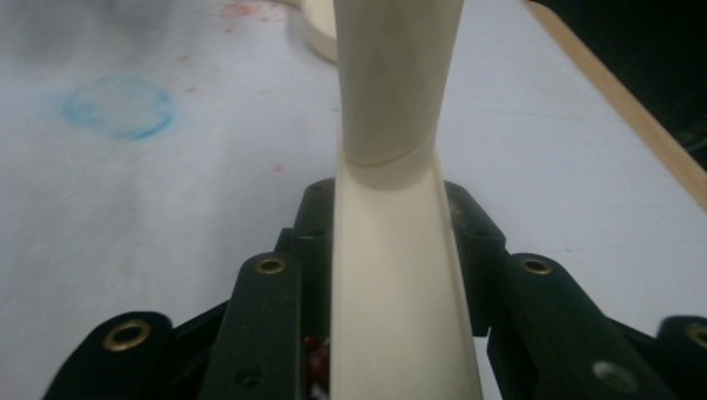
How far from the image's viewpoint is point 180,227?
0.154m

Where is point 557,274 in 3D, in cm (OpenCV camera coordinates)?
(3.9, 1.4, 6.9)

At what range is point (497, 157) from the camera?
243 mm

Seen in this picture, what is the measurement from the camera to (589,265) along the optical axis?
206mm

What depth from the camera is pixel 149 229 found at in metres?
0.150

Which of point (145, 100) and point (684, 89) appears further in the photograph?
point (684, 89)

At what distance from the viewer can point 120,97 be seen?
0.188 m

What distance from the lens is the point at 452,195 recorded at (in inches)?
3.82

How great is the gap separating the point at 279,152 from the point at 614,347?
0.168m

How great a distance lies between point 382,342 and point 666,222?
27.9 cm

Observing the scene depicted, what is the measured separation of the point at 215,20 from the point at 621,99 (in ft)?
1.380

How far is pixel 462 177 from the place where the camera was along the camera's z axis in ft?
0.727

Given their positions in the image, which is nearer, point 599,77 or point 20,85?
point 20,85

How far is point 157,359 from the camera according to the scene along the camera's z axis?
5.4 cm

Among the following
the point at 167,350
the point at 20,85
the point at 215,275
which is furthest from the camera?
the point at 20,85

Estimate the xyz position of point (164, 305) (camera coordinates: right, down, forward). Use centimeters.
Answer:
(-7.0, 3.9, 13.4)

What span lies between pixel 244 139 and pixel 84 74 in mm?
91
